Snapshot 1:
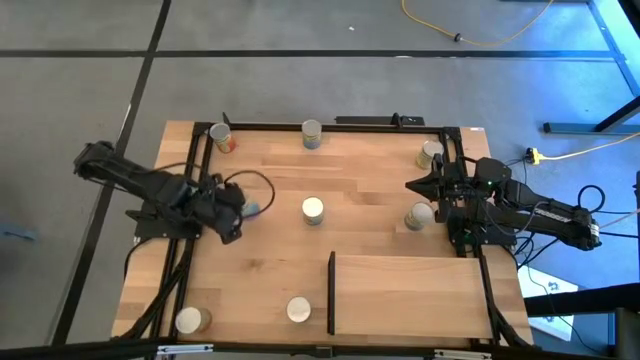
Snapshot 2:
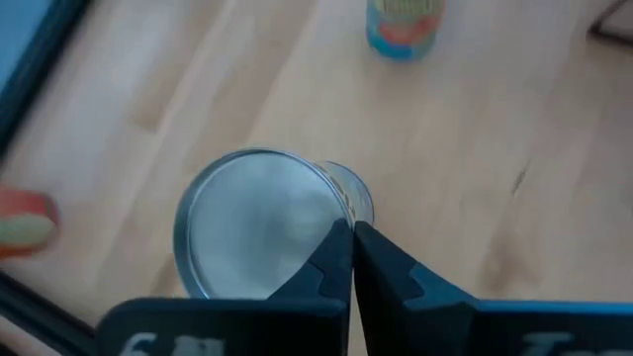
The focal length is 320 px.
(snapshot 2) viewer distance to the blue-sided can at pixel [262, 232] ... 123 mm.
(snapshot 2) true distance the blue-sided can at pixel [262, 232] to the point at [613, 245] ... 301 mm.
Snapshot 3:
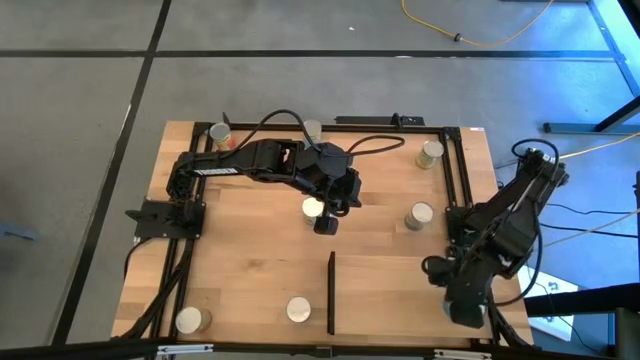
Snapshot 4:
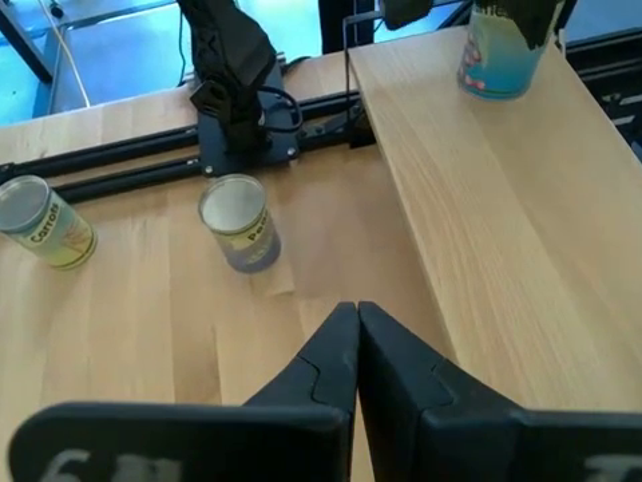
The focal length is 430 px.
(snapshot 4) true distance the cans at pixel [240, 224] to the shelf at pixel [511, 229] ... 240 mm.
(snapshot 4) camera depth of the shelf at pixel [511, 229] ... 333 mm.
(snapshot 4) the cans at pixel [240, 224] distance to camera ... 418 mm.
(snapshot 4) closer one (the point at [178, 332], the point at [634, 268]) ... The point at [634, 268].
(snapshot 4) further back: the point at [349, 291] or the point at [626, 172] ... The point at [349, 291].
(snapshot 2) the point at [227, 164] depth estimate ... 124 mm.
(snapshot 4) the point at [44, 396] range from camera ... 444 mm.
